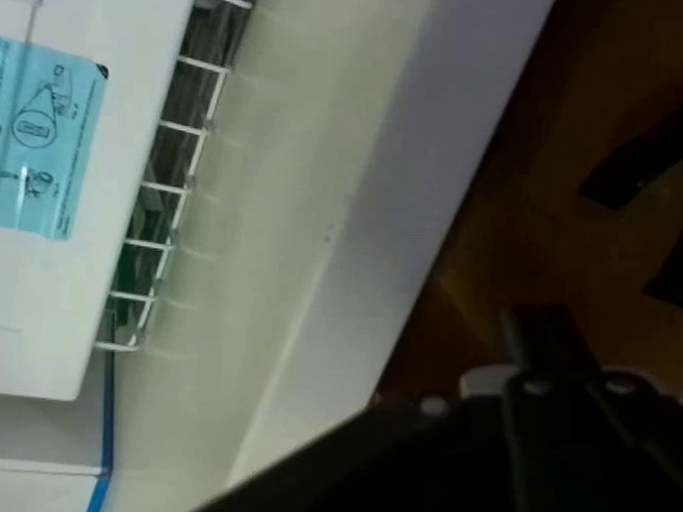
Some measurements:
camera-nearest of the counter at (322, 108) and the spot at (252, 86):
The counter at (322, 108)
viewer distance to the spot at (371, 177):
22.2 cm
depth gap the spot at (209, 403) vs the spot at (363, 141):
8.9 cm
